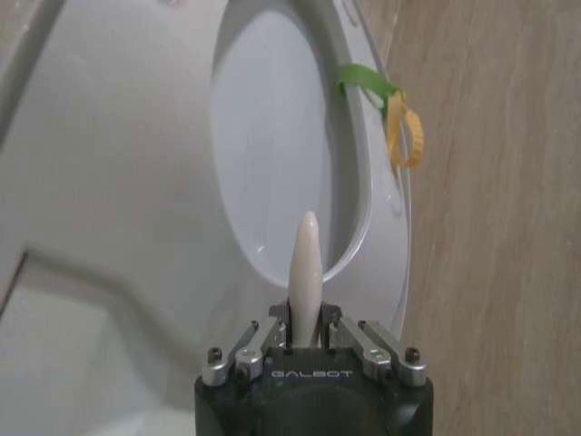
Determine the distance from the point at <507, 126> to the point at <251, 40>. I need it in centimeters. I'd say 58.8 centimeters.
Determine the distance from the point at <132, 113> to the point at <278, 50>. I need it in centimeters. I'd say 23.0 centimeters.
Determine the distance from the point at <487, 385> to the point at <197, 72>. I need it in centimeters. I'd say 61.0 centimeters.
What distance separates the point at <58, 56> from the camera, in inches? 6.6 inches, roughly.
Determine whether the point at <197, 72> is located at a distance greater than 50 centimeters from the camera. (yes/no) No.
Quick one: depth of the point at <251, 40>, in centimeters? Maybe 34.5 centimeters.
